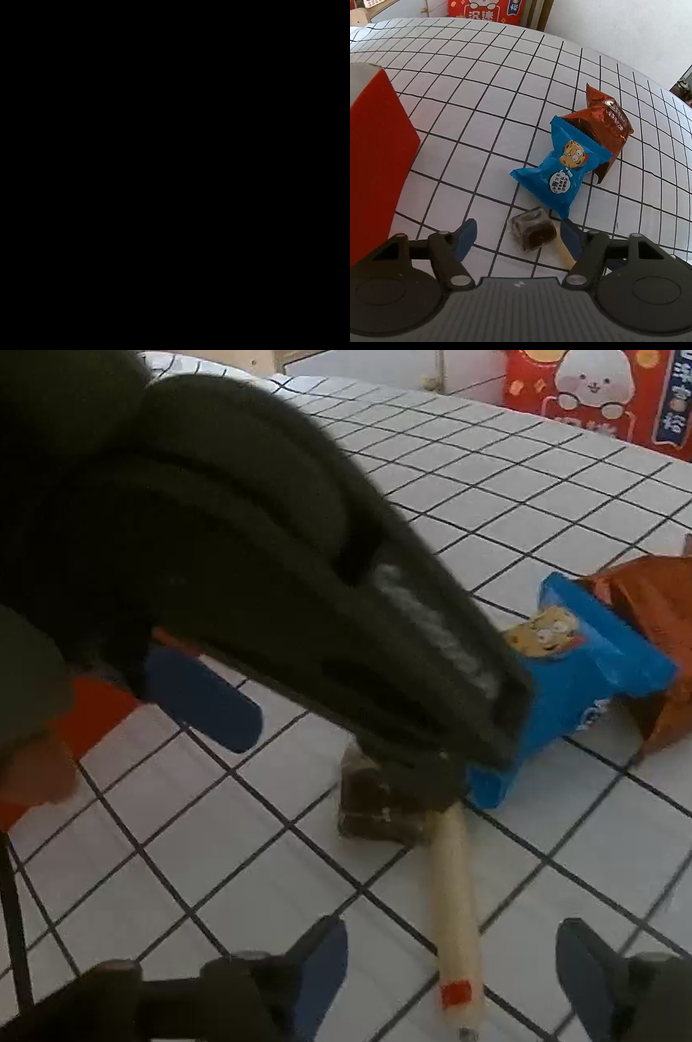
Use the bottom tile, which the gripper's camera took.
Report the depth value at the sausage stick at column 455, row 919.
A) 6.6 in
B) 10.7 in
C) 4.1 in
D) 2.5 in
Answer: A
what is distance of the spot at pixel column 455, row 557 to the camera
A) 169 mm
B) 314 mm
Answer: B
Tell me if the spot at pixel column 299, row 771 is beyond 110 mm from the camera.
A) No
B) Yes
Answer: B
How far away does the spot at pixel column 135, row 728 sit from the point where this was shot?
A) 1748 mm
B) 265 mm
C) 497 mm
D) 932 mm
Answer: B
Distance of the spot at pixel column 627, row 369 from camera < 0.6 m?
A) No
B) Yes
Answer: A
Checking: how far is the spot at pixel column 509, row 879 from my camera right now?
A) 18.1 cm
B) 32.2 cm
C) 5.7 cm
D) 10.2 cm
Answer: A
